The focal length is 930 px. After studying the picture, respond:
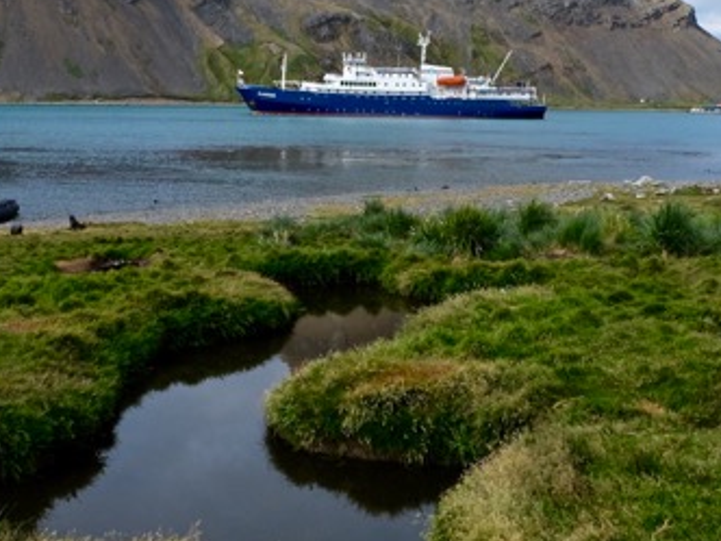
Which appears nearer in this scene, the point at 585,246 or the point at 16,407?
the point at 16,407

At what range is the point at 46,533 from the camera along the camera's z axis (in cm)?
1378

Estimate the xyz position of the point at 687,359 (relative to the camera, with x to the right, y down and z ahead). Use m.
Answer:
(6.27, 1.70, 18.76)

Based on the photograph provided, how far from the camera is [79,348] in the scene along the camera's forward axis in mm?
20019

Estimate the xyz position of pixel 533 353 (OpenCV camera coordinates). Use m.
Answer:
(3.53, 1.69, 19.75)

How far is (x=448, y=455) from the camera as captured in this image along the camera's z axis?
16652 mm

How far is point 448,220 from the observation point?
114ft

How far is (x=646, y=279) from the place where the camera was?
27366 millimetres

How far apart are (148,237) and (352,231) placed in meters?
8.95

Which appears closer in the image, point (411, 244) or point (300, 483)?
point (300, 483)

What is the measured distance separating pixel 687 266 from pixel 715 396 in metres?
13.1

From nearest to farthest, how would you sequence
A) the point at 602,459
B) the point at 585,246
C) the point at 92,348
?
the point at 602,459 → the point at 92,348 → the point at 585,246

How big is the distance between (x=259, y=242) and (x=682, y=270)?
594 inches

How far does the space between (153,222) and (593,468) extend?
40.7m

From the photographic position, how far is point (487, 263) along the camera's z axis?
98.0 feet

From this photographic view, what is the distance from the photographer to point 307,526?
14767 millimetres

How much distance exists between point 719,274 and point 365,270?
11.0 meters

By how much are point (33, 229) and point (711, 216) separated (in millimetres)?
32525

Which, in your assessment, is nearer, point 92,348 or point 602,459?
point 602,459

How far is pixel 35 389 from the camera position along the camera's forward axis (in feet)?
55.4

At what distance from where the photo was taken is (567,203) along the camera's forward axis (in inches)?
2258

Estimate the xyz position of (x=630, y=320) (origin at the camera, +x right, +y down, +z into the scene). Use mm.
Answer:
(6121, 1119, 21992)

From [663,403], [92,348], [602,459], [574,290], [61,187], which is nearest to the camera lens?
[602,459]
